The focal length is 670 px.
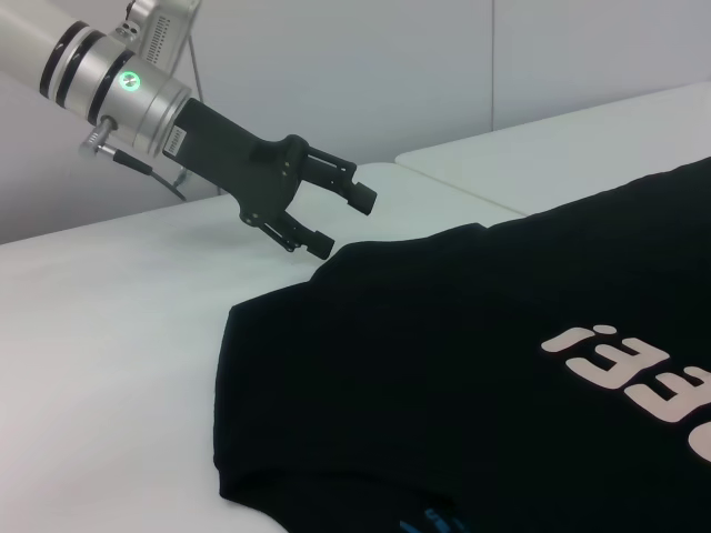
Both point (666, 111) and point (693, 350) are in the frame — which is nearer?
point (693, 350)

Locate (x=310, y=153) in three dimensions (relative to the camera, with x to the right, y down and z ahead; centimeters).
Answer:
(-3.9, -8.6, 50.4)

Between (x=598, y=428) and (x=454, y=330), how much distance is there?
0.119 meters

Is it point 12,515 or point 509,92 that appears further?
point 509,92

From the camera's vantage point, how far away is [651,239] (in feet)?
1.773

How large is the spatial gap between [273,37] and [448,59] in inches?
9.17

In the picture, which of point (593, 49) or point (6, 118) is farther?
point (593, 49)

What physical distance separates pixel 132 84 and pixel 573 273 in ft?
1.107

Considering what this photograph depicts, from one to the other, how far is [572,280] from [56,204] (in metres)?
0.551

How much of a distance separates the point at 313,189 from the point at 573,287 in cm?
34.9

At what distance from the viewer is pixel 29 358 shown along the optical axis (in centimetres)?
45.6

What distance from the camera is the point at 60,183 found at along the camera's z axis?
0.733 meters

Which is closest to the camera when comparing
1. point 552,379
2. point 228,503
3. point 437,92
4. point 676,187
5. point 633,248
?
point 228,503

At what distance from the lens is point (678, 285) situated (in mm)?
469

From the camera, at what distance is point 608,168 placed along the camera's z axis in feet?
2.359

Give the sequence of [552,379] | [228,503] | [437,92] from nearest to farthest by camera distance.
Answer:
[228,503]
[552,379]
[437,92]

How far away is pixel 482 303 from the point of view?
46.5 centimetres

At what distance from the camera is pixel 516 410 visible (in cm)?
35.9

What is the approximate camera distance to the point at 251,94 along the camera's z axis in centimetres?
79.0

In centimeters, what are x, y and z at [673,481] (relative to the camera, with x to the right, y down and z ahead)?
(13.9, 9.5, 30.4)

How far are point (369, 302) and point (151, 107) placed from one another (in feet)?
0.658

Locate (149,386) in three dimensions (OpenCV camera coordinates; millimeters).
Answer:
(-130, 72, 412)

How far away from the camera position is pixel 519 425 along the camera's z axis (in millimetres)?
347
